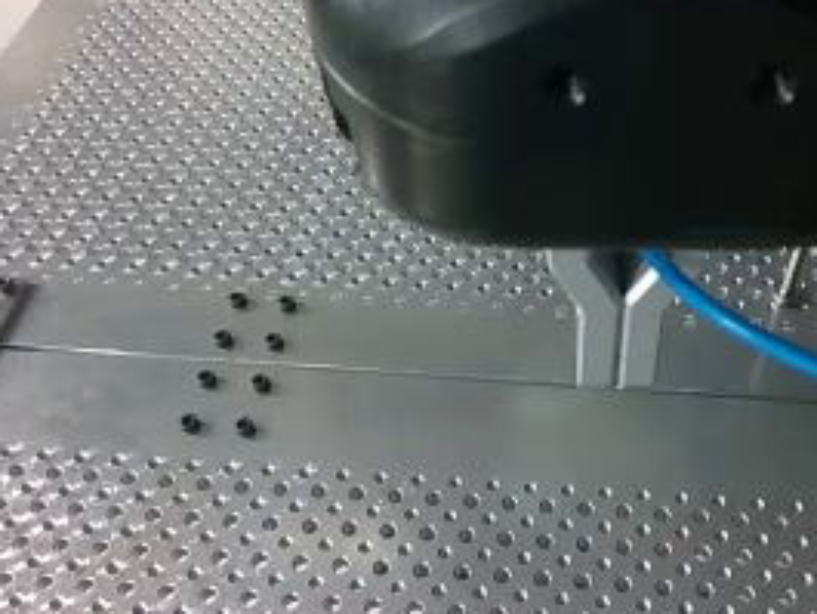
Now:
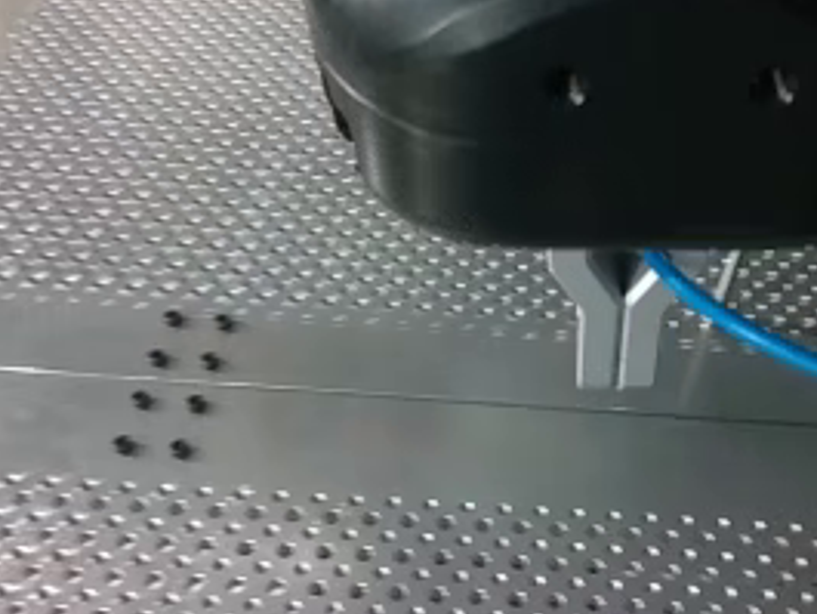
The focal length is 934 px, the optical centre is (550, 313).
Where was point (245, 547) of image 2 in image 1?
[309, 525]
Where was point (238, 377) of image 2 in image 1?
[303, 359]
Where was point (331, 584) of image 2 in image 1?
[394, 563]
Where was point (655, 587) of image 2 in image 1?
[727, 572]
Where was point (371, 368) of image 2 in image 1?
[434, 349]
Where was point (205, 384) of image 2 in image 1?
[270, 365]
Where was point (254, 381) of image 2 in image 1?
[319, 362]
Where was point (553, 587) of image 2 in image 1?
[621, 570]
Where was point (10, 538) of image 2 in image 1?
[81, 513]
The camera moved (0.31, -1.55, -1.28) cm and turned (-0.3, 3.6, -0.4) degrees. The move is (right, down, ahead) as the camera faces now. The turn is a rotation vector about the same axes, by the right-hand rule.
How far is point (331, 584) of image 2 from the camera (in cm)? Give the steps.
Same point in image 1: (394, 563)
Lens distortion: small
With the camera's turn undone = (394, 563) rotated by (0.3, -3.6, 0.4) degrees = (331, 560)
Disparity in y = 560 − 584 = -24 px
Pixels from centre = 560 − 313 = 247 px
Depth = (focal length × move down − pixels from centre × move ahead) ÷ disparity = (934 × (-1.55) − 247 × (-1.28)) ÷ (-24) = (-1447.7 − (-316.16)) ÷ (-24) = -1131.54 ÷ (-24) = 47.1 cm
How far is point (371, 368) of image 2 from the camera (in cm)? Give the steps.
Same point in image 1: (434, 349)
Lens distortion: small
With the camera's turn undone = (434, 349) rotated by (0.3, -3.6, 0.4) degrees = (374, 343)
Disparity in y = 343 − 368 = -25 px
Pixels from centre = 343 − 313 = 30 px
Depth = (focal length × move down − pixels from centre × move ahead) ÷ disparity = (934 × (-1.55) − 30 × (-1.28)) ÷ (-25) = (-1447.7 − (-38.4)) ÷ (-25) = -1409.3 ÷ (-25) = 56.4 cm
